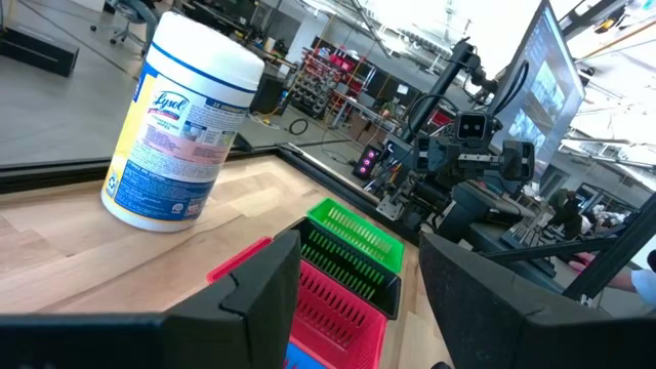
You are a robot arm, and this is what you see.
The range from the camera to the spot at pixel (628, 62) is 361.4 centimeters.
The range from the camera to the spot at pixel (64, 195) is 30.6 centimeters.
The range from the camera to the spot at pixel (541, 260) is 74.5 centimeters.
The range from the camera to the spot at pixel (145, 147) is 29.4 centimeters.
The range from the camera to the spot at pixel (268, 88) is 281.5 centimeters.
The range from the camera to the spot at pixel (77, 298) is 23.3 centimeters.
